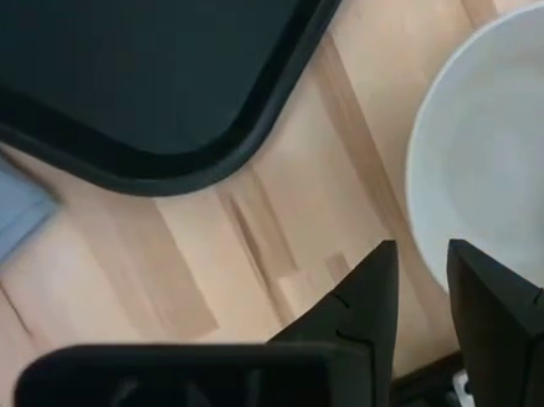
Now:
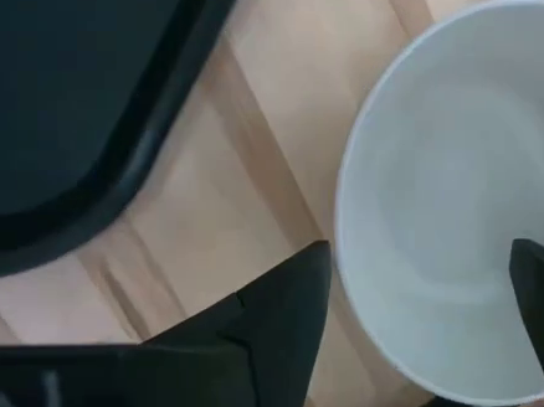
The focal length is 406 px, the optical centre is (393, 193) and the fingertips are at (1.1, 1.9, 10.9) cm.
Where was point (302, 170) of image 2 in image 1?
[382, 141]
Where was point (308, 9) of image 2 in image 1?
[394, 5]
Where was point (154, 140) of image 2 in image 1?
[275, 109]
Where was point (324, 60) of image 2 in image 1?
[404, 47]
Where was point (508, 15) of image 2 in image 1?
out of view
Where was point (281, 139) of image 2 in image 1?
[366, 113]
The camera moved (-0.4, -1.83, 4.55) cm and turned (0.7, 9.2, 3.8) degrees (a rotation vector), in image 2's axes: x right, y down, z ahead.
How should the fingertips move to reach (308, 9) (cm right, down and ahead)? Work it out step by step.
Same point in image 1: (394, 5)
Lens distortion: small
Corrected for the turn = (394, 5) rotated by (-0.7, -9.2, -3.8) degrees = (316, 11)
Shift in x = 316 − 308 = 8 px, too small to triangulate
Depth ≈ 19.5 cm
Right of the camera ≈ -4.1 cm
Down from the camera ≈ -9.0 cm
Offset = (right, down, depth) − fingertips = (-4.1, -9.0, 19.5) − (1.1, 1.9, 10.9) = (-5.2, -10.9, 8.6) cm
Is that point where the fingertips would close? no
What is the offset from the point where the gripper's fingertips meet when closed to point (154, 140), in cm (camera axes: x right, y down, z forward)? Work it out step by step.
Same point in image 1: (275, 109)
Lens distortion: small
Corrected for the turn = (275, 109) rotated by (-0.7, -9.2, -3.8) degrees = (195, 120)
Shift in x = 195 − 154 = 41 px
Pixels from centre = 195 − 393 = -198 px
Depth = (focal length × move right − pixels from centre × move ahead) / shift = (406 × (-0.4) − (-198) × 4.55) / 41 = (-162.4 − (-900.9)) / 41 = 738.5 / 41 = 18.0 cm
Right of the camera = (x − centre x) × depth / focal length = (154 − 393) × 18.0 / 406 = -10.6 cm
Down from the camera = (y − centre y) × depth / focal length = (140 − 193) × 18.0 / 406 = -2.3 cm
Offset = (right, down, depth) − fingertips = (-10.6, -2.3, 18.0) − (1.1, 1.9, 10.9) = (-11.7, -4.2, 7.1) cm
Is that point where the fingertips would close? no
